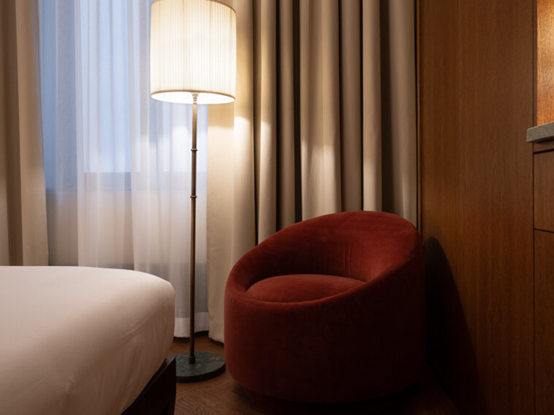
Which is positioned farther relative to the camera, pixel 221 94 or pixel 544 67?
pixel 221 94

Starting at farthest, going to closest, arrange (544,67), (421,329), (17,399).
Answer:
(421,329) > (544,67) > (17,399)

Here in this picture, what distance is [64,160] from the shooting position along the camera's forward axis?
269cm

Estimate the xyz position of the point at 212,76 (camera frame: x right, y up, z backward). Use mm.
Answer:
(-264, 542, -2041)

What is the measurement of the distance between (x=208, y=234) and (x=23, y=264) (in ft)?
3.16

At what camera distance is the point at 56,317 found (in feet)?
2.95

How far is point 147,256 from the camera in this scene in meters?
2.62

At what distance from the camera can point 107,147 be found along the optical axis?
265 centimetres

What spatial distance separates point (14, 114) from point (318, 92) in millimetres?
1596

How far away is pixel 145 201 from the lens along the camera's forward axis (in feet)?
8.56

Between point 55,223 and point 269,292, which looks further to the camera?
point 55,223

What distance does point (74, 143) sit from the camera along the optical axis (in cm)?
269

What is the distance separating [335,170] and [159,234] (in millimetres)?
980

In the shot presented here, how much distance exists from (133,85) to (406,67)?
140 cm

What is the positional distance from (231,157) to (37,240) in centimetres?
109

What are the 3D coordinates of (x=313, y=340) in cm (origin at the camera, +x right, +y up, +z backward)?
(12, -43, -157)

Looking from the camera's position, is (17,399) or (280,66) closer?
(17,399)

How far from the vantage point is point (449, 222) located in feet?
5.88

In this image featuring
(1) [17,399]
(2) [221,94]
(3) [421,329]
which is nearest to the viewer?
(1) [17,399]

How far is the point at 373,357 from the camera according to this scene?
1594 mm

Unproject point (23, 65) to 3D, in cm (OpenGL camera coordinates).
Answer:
(-128, 72, -257)

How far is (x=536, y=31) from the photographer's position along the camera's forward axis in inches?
42.5

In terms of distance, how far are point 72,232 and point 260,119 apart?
1.20 m
